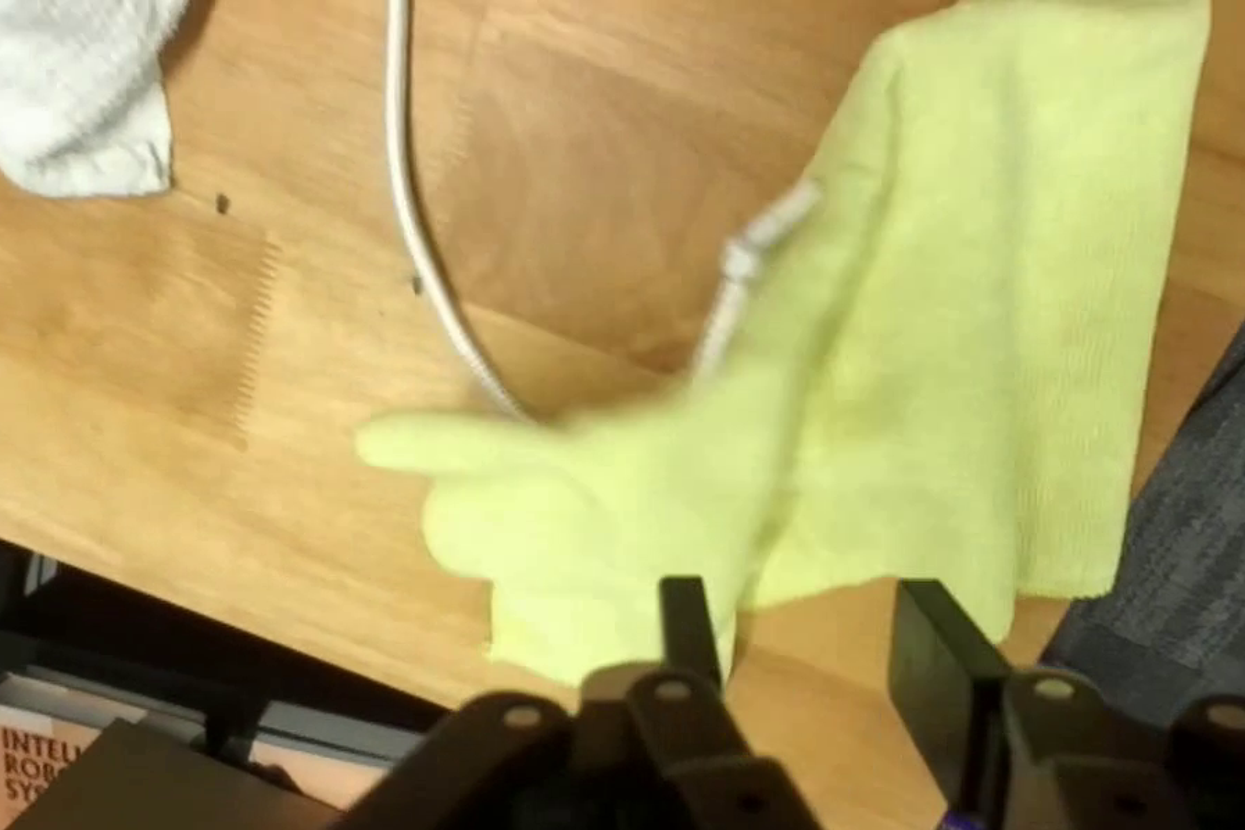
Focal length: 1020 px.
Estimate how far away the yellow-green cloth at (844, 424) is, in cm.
31.6
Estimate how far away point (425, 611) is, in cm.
37.4
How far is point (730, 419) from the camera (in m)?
0.310
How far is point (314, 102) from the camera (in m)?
0.306
